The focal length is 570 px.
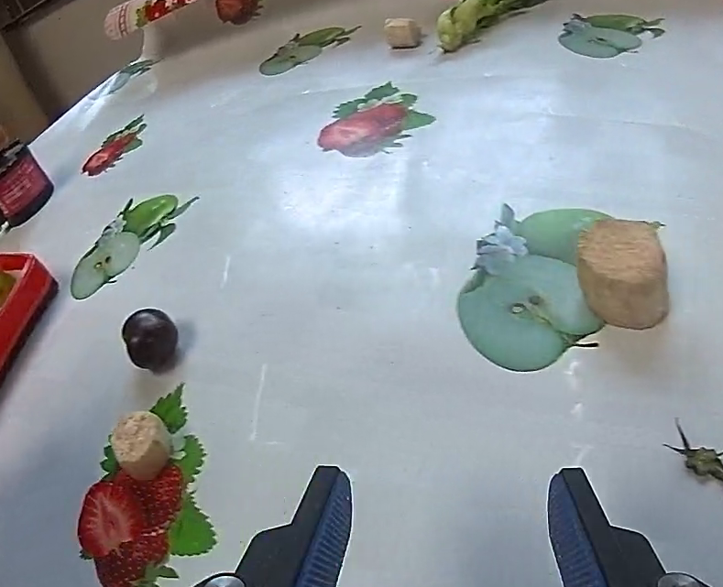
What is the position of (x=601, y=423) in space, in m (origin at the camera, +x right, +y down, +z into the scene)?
(0.079, 0.043, 0.171)

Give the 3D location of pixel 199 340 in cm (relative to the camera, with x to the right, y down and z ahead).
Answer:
(-7.7, 2.1, 25.8)

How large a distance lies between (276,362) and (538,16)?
1.152 feet

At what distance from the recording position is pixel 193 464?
0.692 ft

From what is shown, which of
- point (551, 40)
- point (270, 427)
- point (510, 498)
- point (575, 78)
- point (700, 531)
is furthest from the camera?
point (551, 40)

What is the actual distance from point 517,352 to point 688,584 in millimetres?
138

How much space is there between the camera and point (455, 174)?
0.929 feet

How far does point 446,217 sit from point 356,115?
0.440 ft

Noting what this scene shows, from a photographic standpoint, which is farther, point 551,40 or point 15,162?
point 15,162

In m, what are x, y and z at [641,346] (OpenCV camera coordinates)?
(0.100, 0.018, 0.185)

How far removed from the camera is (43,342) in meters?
0.306

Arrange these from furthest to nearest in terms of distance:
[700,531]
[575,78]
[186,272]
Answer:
[575,78]
[186,272]
[700,531]

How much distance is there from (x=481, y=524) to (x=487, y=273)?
0.107 metres

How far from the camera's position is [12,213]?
1.434 feet

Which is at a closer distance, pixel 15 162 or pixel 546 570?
pixel 546 570

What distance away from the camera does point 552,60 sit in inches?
13.60

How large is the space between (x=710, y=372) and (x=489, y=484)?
0.088 metres

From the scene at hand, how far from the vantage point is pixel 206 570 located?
178 millimetres

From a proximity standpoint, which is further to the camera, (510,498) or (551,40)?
(551,40)

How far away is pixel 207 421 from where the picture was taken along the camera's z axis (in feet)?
0.734

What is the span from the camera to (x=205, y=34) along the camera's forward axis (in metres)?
0.596

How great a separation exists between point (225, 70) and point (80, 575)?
0.457 m

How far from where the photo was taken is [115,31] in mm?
554
